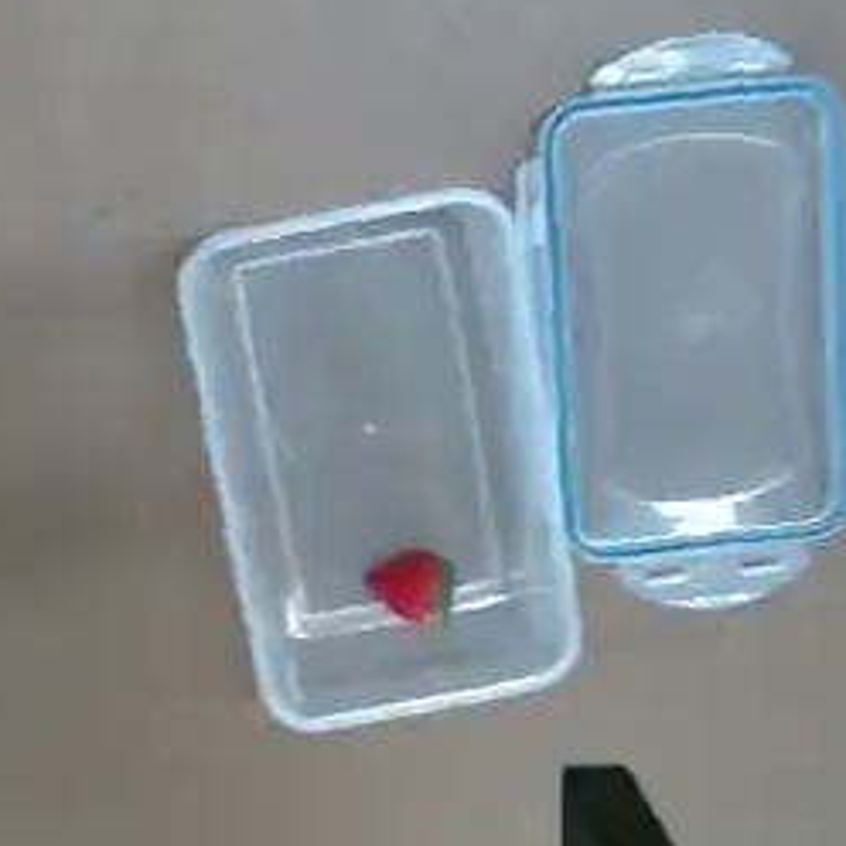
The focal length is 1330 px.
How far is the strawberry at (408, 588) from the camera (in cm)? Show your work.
True size ≈ 3.7 cm
Edges: (366, 588), (451, 588)
Size in pixels = 451 - 366 = 85 px
Depth = focal length × true size / size in pixels = 1330 × 3.7 / 85 = 57.9 cm
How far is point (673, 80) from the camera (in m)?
0.55
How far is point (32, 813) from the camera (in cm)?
60.0
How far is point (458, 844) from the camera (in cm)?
60.5
